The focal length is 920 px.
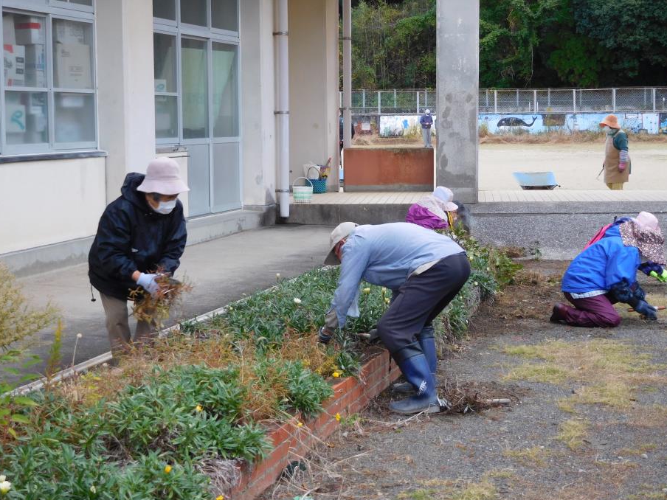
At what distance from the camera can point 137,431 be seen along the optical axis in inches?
152

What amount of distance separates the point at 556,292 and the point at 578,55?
5710 centimetres

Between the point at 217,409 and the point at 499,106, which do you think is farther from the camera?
the point at 499,106

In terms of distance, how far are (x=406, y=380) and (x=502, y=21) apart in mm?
63990

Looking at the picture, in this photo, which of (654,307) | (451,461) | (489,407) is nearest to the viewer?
(451,461)

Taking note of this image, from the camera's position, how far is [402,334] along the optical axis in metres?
5.62

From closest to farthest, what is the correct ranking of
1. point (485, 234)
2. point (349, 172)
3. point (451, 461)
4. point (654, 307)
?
point (451, 461) < point (654, 307) < point (485, 234) < point (349, 172)

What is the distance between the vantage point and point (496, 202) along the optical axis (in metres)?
14.0

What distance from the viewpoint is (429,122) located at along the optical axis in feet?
99.3

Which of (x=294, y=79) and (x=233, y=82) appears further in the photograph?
(x=294, y=79)

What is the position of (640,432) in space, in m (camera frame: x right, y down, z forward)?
(1.78, 1.06, 5.35)

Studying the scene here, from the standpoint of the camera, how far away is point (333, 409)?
516 centimetres

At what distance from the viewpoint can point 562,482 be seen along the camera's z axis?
457 centimetres

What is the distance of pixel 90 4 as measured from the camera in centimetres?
1057

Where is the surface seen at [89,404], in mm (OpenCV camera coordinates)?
(-1120, 710, 4211)

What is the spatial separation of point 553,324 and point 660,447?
3.34m

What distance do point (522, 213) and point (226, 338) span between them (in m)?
8.33

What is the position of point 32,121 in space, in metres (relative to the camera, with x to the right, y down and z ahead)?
(-3.20, -1.37, 9.76)

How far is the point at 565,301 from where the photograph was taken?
30.6 ft

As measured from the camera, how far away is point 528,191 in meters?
16.5

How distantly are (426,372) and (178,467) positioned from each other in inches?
92.6

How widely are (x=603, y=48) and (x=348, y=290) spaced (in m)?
61.0
